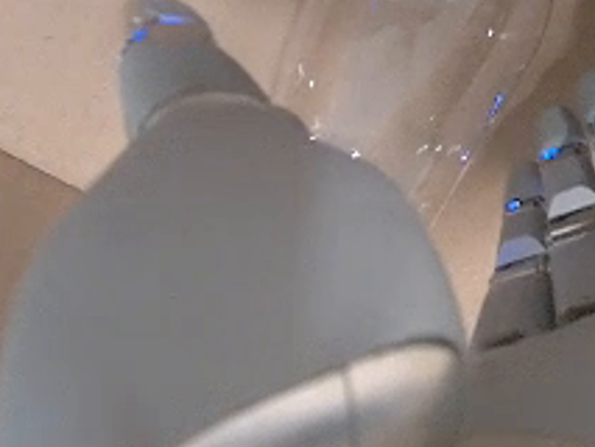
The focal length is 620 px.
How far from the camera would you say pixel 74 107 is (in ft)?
0.773

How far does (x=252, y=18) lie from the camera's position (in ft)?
0.677

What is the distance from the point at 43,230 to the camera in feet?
0.789

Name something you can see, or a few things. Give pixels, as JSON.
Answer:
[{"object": "bottle", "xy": [406, 29]}]

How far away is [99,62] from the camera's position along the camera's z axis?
8.82 inches

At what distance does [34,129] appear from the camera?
0.243 metres

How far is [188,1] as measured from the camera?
0.677 feet
